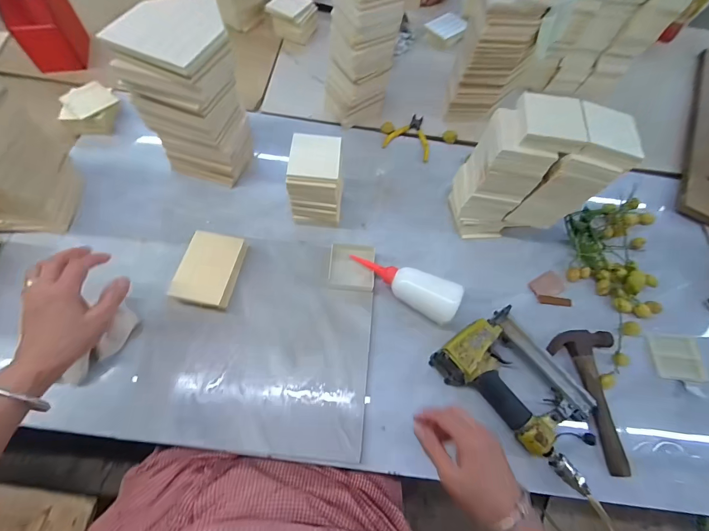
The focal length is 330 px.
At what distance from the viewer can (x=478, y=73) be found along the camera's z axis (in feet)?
2.045

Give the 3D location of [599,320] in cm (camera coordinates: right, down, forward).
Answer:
(38.4, 8.5, 52.1)

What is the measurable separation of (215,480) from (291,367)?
0.510 feet

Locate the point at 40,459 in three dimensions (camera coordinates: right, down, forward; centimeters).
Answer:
(-83.3, 51.4, 88.1)

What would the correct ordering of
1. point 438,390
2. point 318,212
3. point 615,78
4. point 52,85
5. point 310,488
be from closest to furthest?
1. point 310,488
2. point 438,390
3. point 318,212
4. point 52,85
5. point 615,78

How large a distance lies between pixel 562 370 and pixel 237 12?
0.958 meters

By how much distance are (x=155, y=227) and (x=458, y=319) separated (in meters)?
0.513

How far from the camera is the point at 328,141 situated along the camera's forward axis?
1.636 ft

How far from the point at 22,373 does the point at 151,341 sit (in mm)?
169

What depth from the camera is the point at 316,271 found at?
0.521 metres

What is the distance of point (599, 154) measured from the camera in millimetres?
416

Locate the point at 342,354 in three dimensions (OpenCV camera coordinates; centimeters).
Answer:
(-1.7, 12.8, 47.6)

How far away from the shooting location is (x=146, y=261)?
51.5 cm

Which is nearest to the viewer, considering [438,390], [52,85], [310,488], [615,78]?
[310,488]

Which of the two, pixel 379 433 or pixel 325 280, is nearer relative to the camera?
pixel 379 433

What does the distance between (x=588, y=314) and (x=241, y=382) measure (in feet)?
1.760

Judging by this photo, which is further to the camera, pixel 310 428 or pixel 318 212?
pixel 318 212

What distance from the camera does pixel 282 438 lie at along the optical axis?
42.3 centimetres

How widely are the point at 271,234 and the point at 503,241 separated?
405 mm

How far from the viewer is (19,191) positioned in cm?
45.1

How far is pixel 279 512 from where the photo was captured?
373 mm

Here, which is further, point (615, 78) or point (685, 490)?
point (615, 78)

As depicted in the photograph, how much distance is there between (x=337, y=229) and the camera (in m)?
0.578
